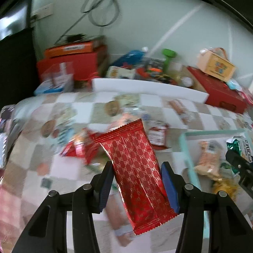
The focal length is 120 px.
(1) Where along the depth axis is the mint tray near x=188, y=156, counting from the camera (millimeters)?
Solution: 202 mm
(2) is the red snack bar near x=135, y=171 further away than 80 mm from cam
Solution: yep
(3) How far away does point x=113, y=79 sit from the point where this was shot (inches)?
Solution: 13.5 in
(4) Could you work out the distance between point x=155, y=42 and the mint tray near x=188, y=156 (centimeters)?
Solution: 56.3 cm
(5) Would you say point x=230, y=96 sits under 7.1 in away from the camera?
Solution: nope
